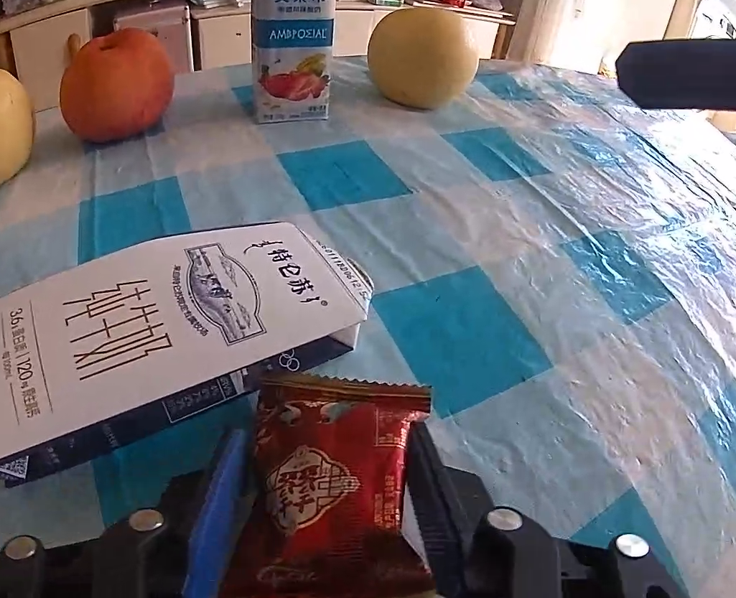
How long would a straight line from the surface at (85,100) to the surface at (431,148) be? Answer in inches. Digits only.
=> 8.4
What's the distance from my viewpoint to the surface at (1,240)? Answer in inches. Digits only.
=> 6.6
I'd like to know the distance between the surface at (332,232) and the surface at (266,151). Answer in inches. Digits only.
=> 3.1
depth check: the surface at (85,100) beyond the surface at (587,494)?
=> yes
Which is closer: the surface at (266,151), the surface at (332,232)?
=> surface at (332,232)
